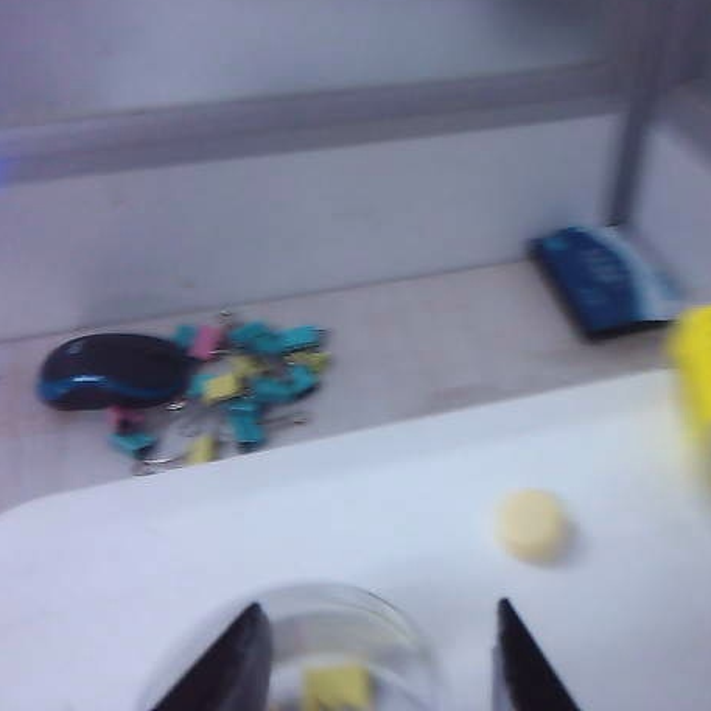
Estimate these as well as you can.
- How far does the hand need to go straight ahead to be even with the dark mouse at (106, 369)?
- 33.0 centimeters
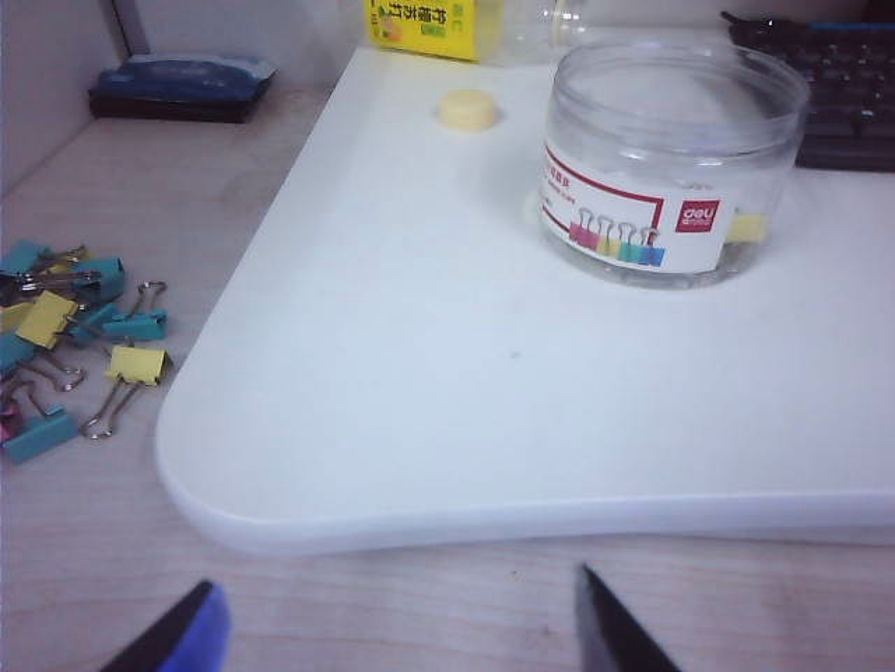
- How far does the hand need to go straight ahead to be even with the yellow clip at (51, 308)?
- 21.0 centimeters
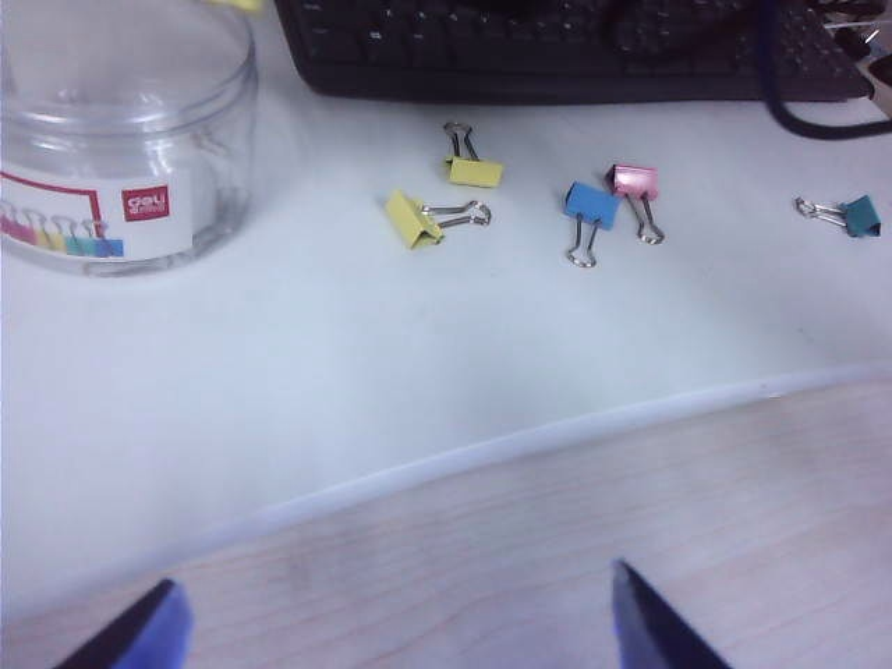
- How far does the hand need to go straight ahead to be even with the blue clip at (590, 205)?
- 24.3 centimeters
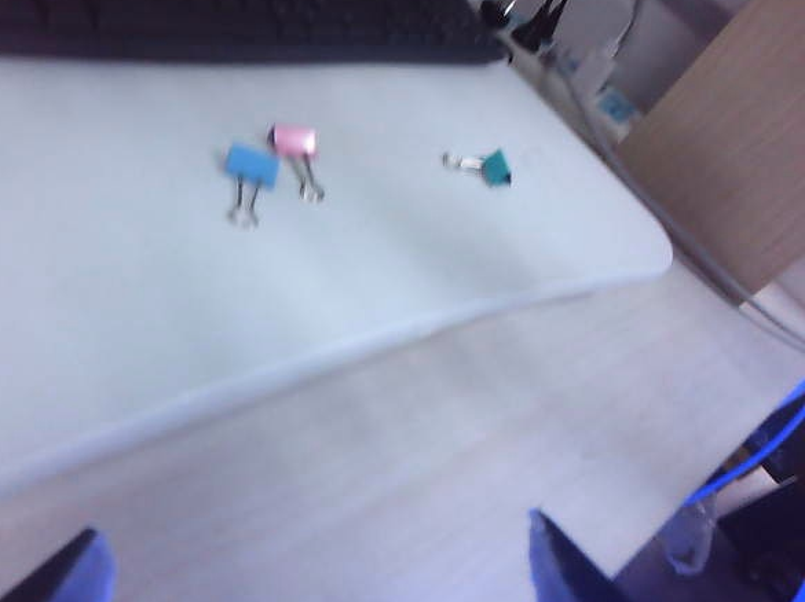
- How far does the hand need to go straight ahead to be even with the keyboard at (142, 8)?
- 30.3 centimeters
